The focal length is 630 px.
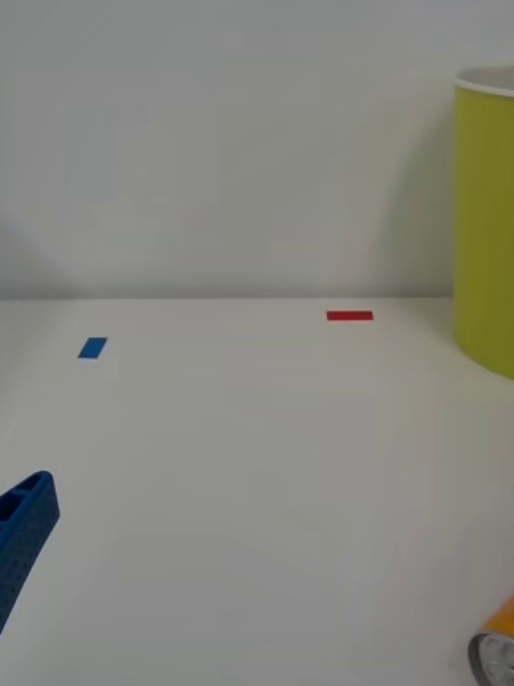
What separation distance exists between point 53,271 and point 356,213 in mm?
332

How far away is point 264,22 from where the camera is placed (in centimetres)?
53.8

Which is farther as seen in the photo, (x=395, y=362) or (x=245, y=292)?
(x=245, y=292)

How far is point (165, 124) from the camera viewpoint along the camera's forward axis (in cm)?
59.2

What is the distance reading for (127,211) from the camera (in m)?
0.641

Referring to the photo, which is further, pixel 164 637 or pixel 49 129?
pixel 49 129

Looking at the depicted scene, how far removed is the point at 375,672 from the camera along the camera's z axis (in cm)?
30.0

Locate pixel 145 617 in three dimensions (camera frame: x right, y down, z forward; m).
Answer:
(-0.057, 0.141, 0.331)

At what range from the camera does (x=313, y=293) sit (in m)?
0.676

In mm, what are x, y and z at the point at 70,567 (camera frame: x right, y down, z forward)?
(-104, 126, 361)

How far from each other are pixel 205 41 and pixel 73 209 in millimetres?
217

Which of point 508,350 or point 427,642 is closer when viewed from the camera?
point 427,642

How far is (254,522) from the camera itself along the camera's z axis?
389mm

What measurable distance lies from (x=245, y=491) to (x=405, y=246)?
0.341 m

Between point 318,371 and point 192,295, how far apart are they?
0.206 metres

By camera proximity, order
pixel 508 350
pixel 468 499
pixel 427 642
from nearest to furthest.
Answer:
pixel 427 642 → pixel 468 499 → pixel 508 350

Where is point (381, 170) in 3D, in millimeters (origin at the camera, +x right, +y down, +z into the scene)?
(123, -171, 599)

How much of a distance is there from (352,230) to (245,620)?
415 millimetres

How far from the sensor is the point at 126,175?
621 millimetres

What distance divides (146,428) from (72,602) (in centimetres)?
15.6

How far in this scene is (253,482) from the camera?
420 mm

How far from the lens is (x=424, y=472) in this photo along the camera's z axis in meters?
0.421

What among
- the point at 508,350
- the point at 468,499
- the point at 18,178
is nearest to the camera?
the point at 468,499
